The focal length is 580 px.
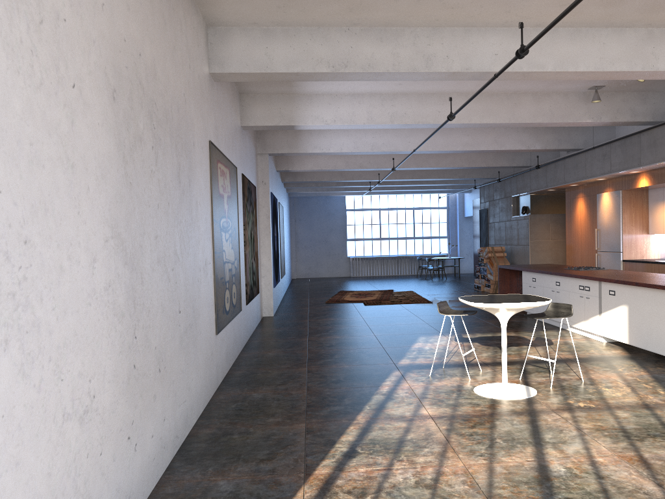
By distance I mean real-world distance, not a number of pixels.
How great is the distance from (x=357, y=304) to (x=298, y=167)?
3.94 metres

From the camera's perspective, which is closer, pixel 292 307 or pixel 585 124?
pixel 585 124

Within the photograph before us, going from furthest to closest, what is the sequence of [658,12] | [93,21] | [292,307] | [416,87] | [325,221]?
[325,221]
[292,307]
[416,87]
[658,12]
[93,21]

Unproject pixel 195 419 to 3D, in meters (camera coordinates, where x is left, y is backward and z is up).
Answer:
(1.43, -5.08, -1.39)

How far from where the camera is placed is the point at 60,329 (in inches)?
95.1

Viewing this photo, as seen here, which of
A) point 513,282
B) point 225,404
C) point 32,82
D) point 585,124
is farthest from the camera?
point 513,282

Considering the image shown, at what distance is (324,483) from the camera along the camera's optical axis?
3.73 m

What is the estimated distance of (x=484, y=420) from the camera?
4.94 metres

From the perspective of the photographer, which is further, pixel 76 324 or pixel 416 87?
pixel 416 87

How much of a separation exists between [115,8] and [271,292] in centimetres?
934

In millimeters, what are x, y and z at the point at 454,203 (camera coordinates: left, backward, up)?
(-4361, -25797, 2647)

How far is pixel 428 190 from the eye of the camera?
24.1 meters

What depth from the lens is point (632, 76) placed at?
6.96 metres

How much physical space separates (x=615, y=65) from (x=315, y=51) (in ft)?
11.5

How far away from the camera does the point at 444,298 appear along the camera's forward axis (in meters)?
15.1

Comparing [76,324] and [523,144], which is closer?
[76,324]

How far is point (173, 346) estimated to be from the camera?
436 cm

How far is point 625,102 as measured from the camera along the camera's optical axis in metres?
9.75

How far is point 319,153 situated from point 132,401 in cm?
948

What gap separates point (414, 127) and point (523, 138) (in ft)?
12.8

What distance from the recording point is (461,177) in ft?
60.1

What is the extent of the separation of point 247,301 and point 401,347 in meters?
2.74

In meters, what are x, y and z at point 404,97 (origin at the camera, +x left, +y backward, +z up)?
(-0.77, -9.45, 2.70)
